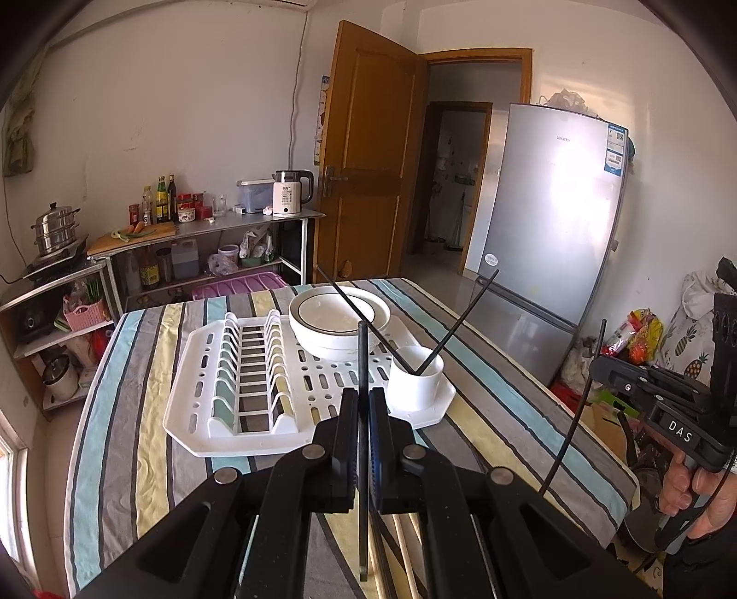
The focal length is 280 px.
[request] By how much does the camera's distance to the spot at (x=249, y=231) exceed its distance to the spot at (x=283, y=384)?
1. 0.2m
2. 0.6m
3. 1.1m
4. 0.4m
[reply] 3
[request] Give me the depth of the spot at (x=242, y=240).
1. 2.7m
2. 0.9m
3. 1.6m
[reply] 3
[request] depth of the spot at (x=391, y=164)
1. 1.7m
2. 3.0m
3. 5.5m
4. 0.9m
[reply] 1
[request] whether the spot at (x=481, y=105) is farther from the viewer than the spot at (x=159, y=351)
1. No
2. Yes
[reply] 2
[request] Quick sanity check: the spot at (x=233, y=453) more than 0.1m out from the camera?
1. Yes
2. No
[reply] 1
[request] what's the real distance the spot at (x=283, y=384) to the spot at (x=391, y=164)
1. 18.3m
2. 1.8m
3. 8.4m
4. 3.8m
[reply] 2
[request] Next, the distance between the spot at (x=233, y=453) and the spot at (x=249, y=231).
1. 1.4m
2. 2.7m
3. 0.7m
[reply] 1
